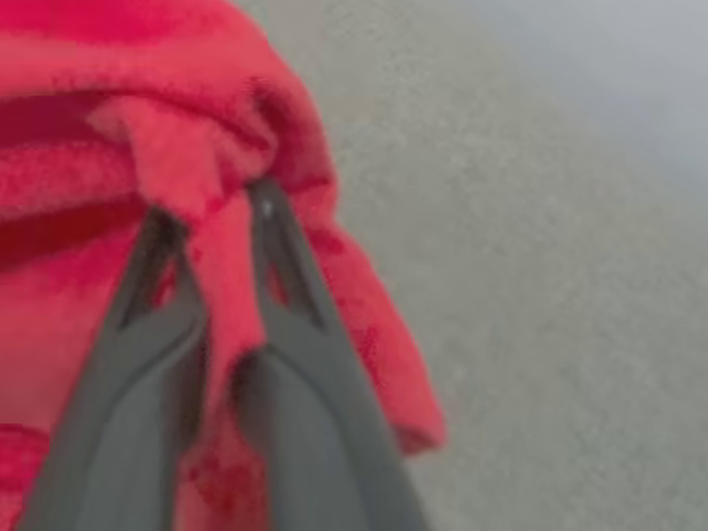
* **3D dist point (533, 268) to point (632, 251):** 54 millimeters
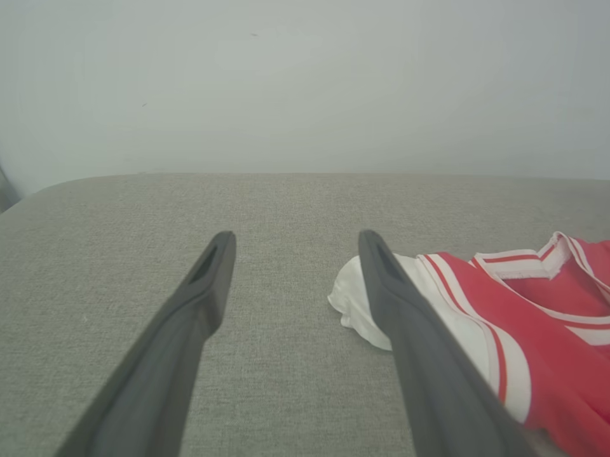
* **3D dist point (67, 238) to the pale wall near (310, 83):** 431 millimeters
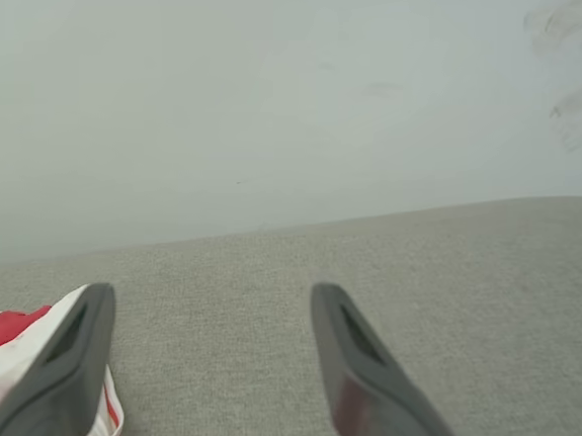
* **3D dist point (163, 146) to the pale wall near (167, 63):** 91 millimeters
